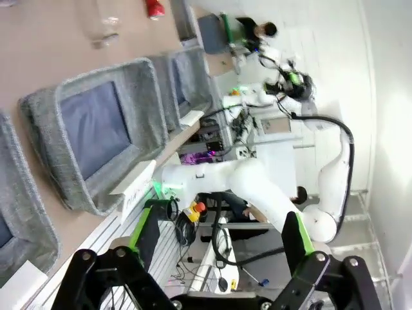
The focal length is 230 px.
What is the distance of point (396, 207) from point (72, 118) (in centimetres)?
336.9

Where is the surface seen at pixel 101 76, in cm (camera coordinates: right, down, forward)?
(-22.0, -17.2, 43.7)

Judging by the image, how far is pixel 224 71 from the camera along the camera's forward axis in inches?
80.86

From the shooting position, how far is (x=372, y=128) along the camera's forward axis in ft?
9.654

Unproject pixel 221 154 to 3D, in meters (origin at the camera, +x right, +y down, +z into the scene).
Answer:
(0.133, -0.040, 2.055)

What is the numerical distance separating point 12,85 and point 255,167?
738 mm

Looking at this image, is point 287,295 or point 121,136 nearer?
point 287,295

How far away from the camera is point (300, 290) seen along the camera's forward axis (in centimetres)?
7.3

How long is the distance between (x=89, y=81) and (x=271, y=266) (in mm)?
3049

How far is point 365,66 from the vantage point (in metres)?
2.591

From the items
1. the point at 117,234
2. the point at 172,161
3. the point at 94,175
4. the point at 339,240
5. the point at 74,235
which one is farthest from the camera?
the point at 339,240

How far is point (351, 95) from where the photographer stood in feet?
9.356

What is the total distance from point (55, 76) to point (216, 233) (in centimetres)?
91.6

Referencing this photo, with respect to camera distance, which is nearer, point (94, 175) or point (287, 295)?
point (287, 295)

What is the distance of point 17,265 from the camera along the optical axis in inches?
9.25

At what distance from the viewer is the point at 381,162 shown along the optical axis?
282.2 cm

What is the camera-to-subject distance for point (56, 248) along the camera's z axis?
10.26 inches
